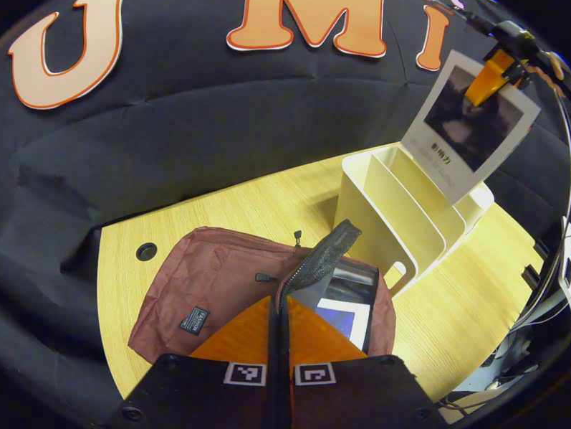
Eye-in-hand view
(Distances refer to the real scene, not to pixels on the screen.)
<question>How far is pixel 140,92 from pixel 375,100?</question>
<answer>About 56.8 centimetres, straight-line.</answer>
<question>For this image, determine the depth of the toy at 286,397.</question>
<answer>I can't tell, because I don't see any toy.</answer>
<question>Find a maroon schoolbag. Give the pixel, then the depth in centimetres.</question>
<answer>215,280, 32.5 centimetres</answer>
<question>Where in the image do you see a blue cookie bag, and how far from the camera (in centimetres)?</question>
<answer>I don't see any blue cookie bag in this image.</answer>
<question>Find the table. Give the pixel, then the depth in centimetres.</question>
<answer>244,206, 58.0 centimetres</answer>
